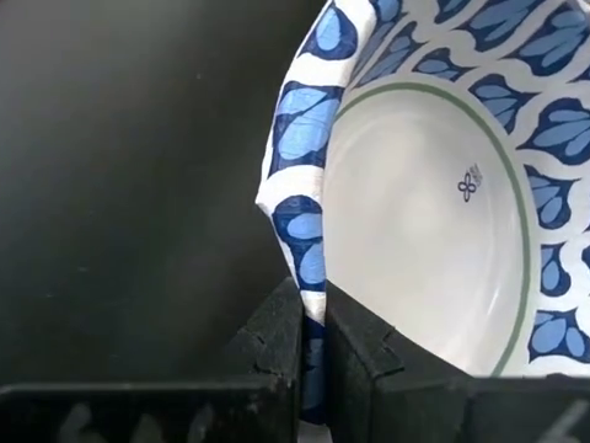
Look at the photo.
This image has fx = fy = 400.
Operator: Which is farther away in this picture, the spot at pixel 59,213 or the spot at pixel 336,355? Answer in JSON.
Robot: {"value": "spot at pixel 59,213"}
Operator: Which is farther away in this picture, the spot at pixel 353,345 or the spot at pixel 258,119? Answer in JSON.
Robot: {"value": "spot at pixel 258,119"}
Operator: Which is farther away in this picture, the spot at pixel 309,191 or the spot at pixel 377,196? Answer in JSON.
Robot: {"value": "spot at pixel 377,196"}
Operator: Find the depth of the spot at pixel 130,132. I need it in centimeters. Answer in JSON.
Robot: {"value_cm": 32.1}
Operator: How far are the spot at pixel 309,191 and the spot at pixel 353,345 from each other? I need it in centimeters. Answer in JSON.
Robot: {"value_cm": 3.5}
